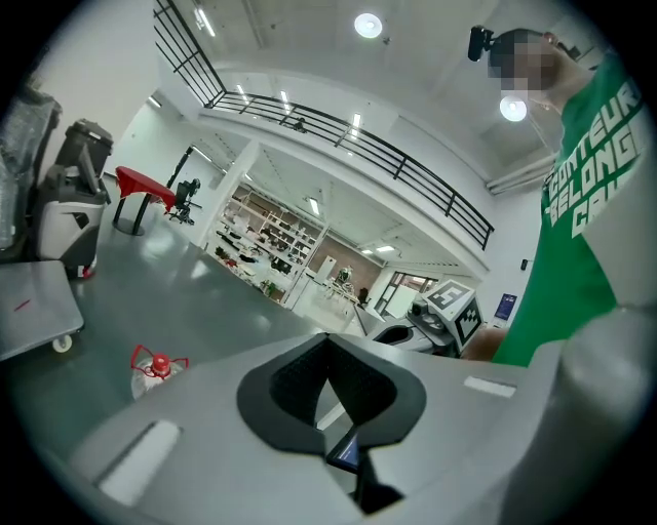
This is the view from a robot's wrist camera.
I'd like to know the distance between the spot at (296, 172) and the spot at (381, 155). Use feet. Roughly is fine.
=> 7 feet
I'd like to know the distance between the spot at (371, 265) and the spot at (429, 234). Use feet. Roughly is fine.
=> 16 feet
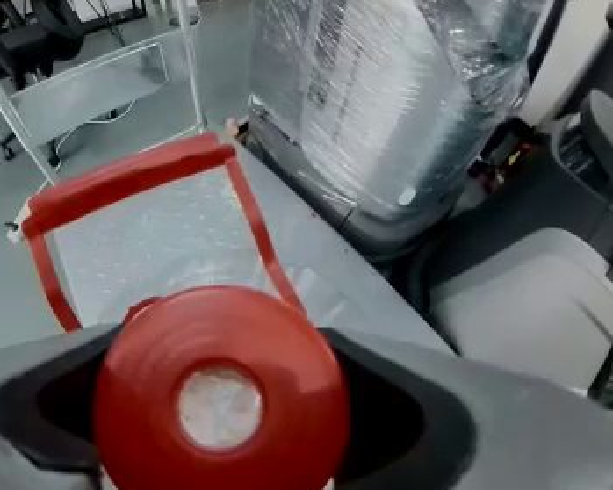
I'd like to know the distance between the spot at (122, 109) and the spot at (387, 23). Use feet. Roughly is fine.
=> 4 feet
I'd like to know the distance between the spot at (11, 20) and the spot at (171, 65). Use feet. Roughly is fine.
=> 4 feet
